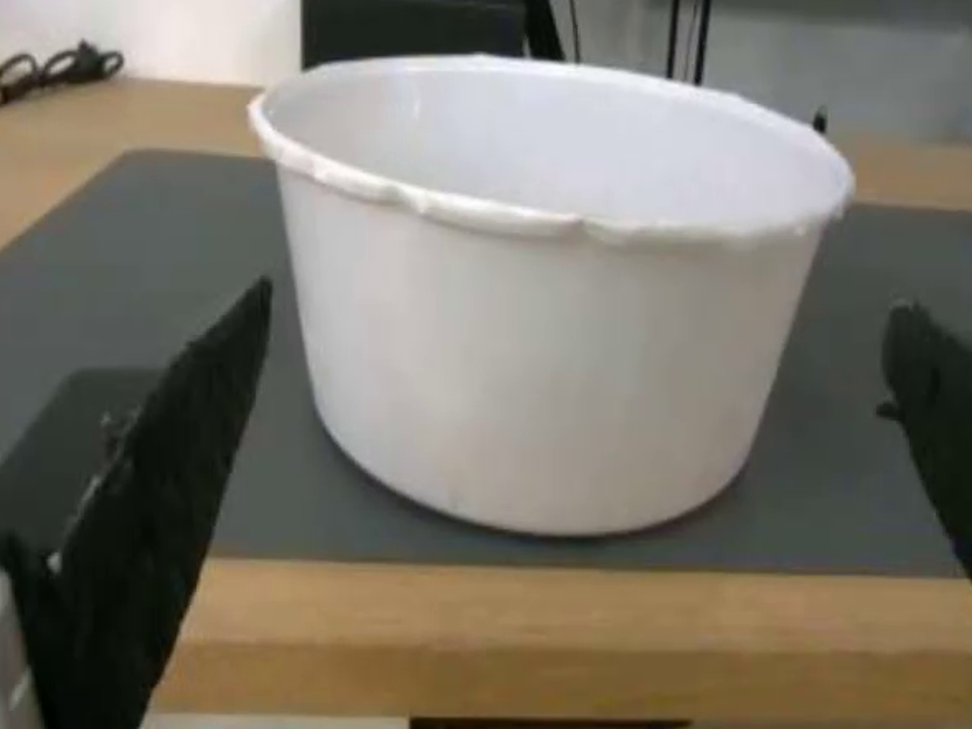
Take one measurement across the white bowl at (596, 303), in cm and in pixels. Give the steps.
Physical size ≈ 17.2 cm
Opposite edges: (294, 272), (790, 324)
Size in the image = sqrt((790 - 294)^2 + (324 - 272)^2) = 499 px
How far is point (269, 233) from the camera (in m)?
0.49
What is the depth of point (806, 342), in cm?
41.8
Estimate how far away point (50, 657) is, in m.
0.08
